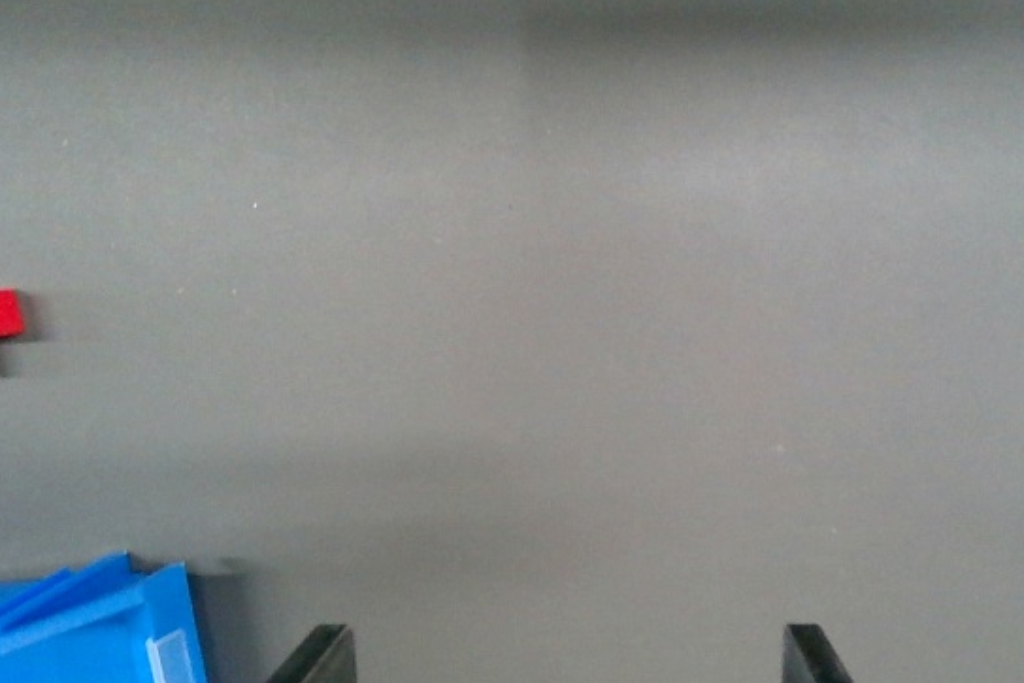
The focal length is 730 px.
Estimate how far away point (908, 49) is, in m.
0.540
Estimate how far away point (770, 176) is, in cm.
55.8
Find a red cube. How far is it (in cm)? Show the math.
Position in the image: (4, 316)
Edges: (10, 289), (10, 338)
Span in pixels = 338 - 289 = 49 px
Actual span: about 3.9 cm
Distance = focal length * actual span / span in pixels = 730 * 3.9 / 49 = 58.1 cm
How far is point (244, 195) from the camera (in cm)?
56.2
